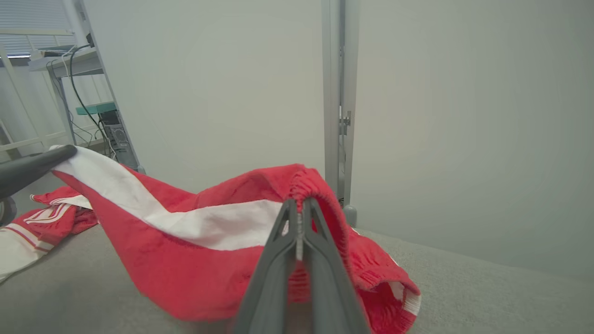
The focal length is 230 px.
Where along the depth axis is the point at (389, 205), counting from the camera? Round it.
Approximately 58 cm
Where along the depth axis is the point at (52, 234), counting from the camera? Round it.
Approximately 33 cm
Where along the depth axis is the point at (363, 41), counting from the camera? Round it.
Approximately 47 cm
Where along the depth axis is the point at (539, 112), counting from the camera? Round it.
Approximately 37 cm
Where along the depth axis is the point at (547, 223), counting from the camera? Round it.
Approximately 42 cm
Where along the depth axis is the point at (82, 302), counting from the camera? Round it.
Approximately 24 cm
